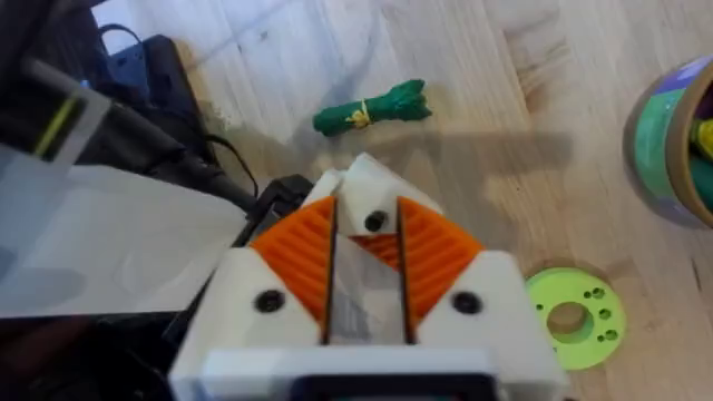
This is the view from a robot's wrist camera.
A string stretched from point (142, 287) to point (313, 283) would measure 85 millimeters.
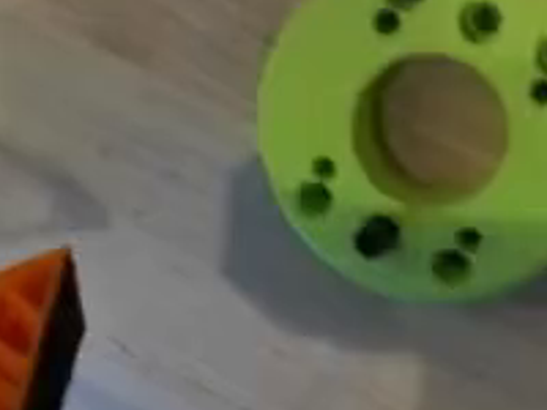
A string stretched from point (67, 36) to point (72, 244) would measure 62 millimeters.
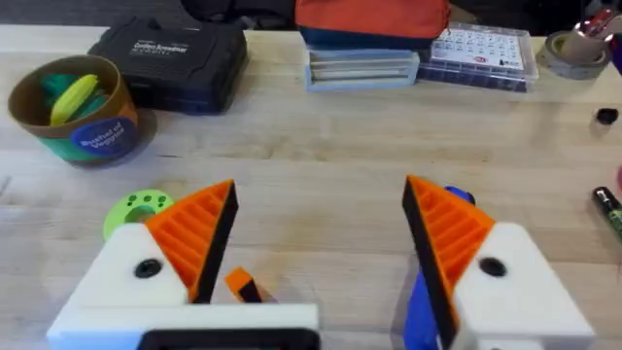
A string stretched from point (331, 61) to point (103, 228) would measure 401 millimeters.
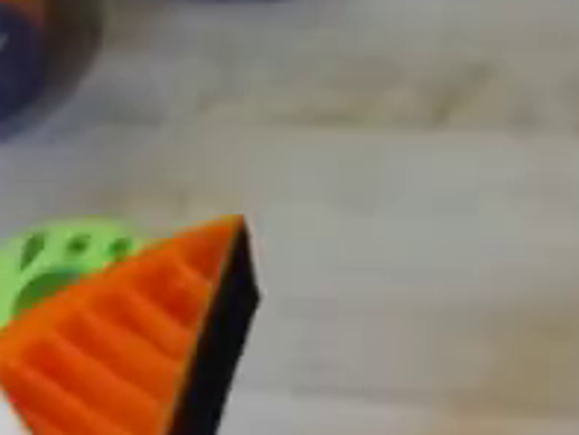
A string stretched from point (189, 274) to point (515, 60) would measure 375 millimeters.
